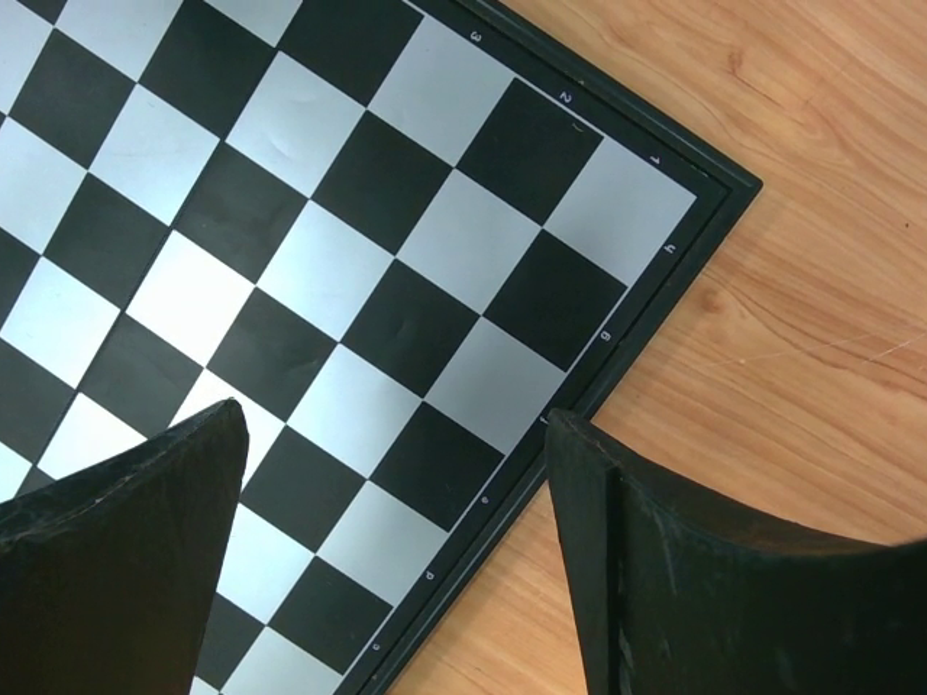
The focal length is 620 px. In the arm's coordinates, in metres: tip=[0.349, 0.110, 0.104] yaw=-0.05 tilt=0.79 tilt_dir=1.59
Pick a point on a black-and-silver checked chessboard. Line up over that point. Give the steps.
Black-and-silver checked chessboard: pixel (319, 209)
Where the gripper would land: (416, 378)
Offset right in the image ≈ -0.033 m
Offset up in the image ≈ 0.058 m
Image right, in the arm's axes = (cos(yaw), sin(yaw)) = (cos(-0.05), sin(-0.05)) = (0.999, -0.050)
Image up, in the arm's axes = (-sin(yaw), cos(yaw)) = (0.050, 0.999)
Move = offset right × image right + offset up × image up = -0.033 × (0.999, -0.050) + 0.058 × (0.050, 0.999) = (-0.030, 0.060) m
Goal = tip + move = (0.349, 0.110) + (-0.030, 0.060) = (0.319, 0.170) m
Length of the move = √((-0.030)² + 0.060²) = 0.067 m
Lined up to begin with (within 0.02 m)? 0.067 ≥ 0.02, so no
